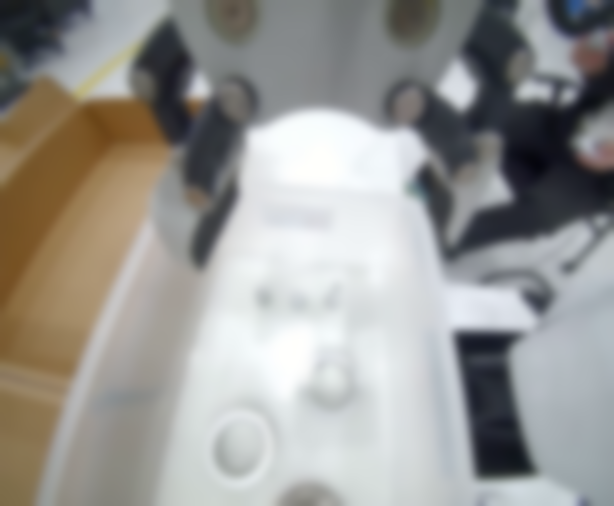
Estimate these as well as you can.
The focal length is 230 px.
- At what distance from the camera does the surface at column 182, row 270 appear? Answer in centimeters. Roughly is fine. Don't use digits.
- Nineteen centimetres
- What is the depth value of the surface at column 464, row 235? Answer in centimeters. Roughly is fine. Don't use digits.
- Eighty-three centimetres
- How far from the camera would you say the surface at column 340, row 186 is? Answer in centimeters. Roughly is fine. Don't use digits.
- Thirty-one centimetres
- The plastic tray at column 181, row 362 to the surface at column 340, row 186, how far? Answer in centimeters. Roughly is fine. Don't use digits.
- Twenty-seven centimetres
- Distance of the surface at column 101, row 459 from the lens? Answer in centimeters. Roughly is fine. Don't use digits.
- Eleven centimetres
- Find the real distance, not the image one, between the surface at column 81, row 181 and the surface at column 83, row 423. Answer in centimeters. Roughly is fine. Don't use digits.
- Thirty-three centimetres
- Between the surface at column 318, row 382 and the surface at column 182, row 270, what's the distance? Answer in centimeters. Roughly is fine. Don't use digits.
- Fifteen centimetres
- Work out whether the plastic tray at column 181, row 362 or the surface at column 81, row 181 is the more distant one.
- The surface at column 81, row 181
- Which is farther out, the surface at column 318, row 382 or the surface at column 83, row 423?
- The surface at column 318, row 382
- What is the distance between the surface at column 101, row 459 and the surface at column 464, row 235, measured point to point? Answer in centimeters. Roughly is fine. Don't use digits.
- One hundred centimetres
